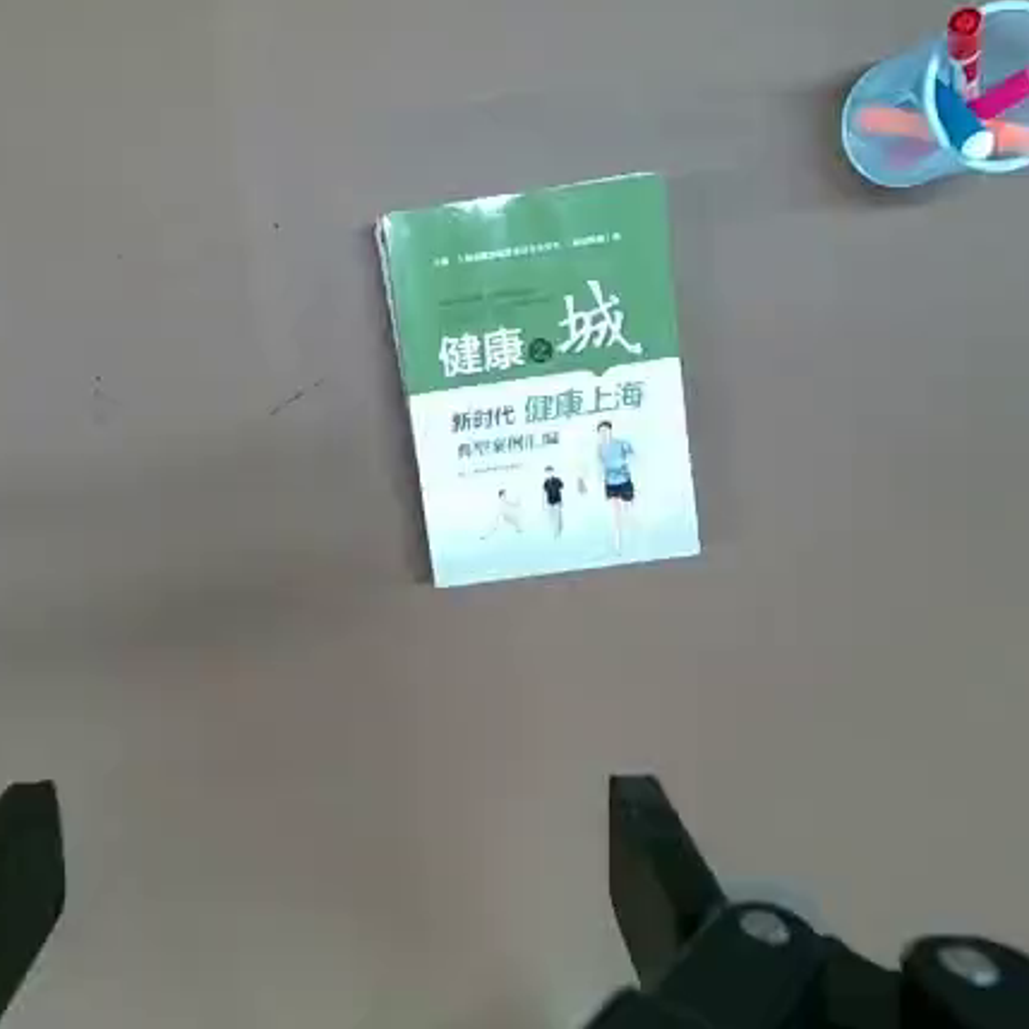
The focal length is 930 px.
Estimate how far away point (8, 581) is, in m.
0.641
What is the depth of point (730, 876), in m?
0.680
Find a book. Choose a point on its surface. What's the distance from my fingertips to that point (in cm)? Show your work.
Where the fingertips would meet: pixel (343, 783), depth: about 15.6 cm
Book: pixel (531, 298), depth: about 57.4 cm
Ahead = object depth - fingertip depth = 57.4 - 15.6 = 41.8 cm
Right of the fingertips: about 9.3 cm
Down from the fingertips: about -15.3 cm
Total distance = sqrt(ahead^2 + right^2 + down^2) = sqrt(41.8^2 + 9.3^2 + (-15.3)^2) = 45.5 cm
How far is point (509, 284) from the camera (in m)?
0.573
